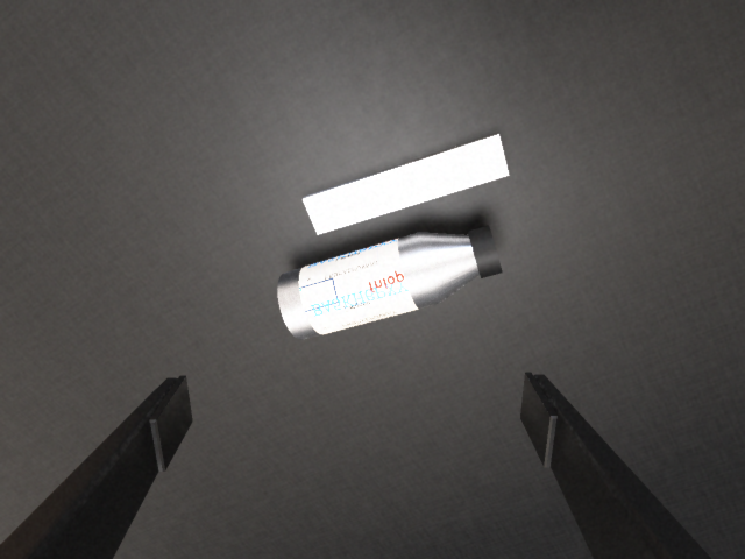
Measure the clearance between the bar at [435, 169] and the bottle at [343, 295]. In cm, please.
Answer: 1.7
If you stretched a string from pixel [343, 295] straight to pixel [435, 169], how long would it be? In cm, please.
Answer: 9.4
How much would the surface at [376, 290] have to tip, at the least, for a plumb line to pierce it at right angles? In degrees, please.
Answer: 14
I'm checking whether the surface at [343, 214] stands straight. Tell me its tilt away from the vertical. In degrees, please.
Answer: 90
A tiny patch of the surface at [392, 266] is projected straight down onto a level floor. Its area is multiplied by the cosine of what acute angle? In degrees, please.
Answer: 42
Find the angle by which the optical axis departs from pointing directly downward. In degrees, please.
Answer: 27
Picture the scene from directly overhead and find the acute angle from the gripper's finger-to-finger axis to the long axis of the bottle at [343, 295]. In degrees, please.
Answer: 20
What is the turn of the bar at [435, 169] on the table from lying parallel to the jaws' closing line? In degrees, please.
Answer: 19
